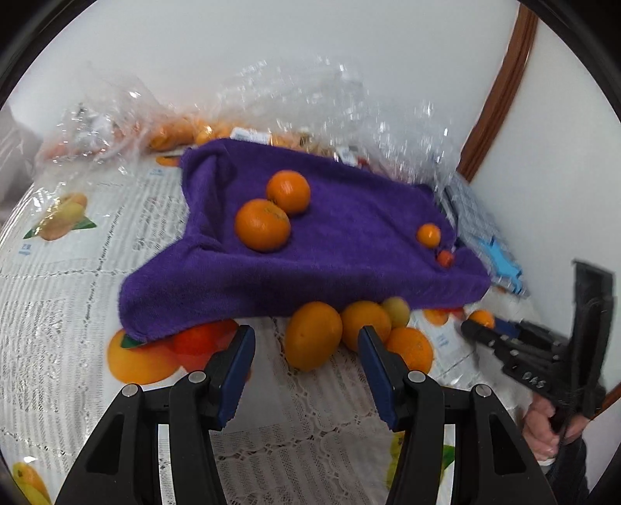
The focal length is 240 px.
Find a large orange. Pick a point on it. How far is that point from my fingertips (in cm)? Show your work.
Where the fingertips would meet: at (306, 331), depth ≈ 13.1 cm
Large orange: at (262, 225), depth ≈ 16.3 cm
Forward = object depth − fingertip depth = 16.3 − 13.1 = 3.2 cm
Right of the fingertips ≈ -3.1 cm
Down from the fingertips ≈ -6.5 cm
Total distance = √(forward² + right² + down²) = √(3.2² + (-3.1)² + (-6.5)²) = 7.9 cm
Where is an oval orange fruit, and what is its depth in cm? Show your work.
Position in the image: (287, 190)
Edge pixels: (272, 177), (308, 205)
Apparent span = √((308 − 272)² + (205 − 177)²) = 46 px
True span ≈ 4.1 cm
Distance = focal length × true span ÷ apparent span = 240 × 4.1 ÷ 46 = 21.4 cm
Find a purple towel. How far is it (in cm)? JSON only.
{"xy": [352, 248], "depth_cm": 22.5}
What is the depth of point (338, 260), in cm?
20.5
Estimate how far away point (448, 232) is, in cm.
30.2
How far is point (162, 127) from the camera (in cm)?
22.9
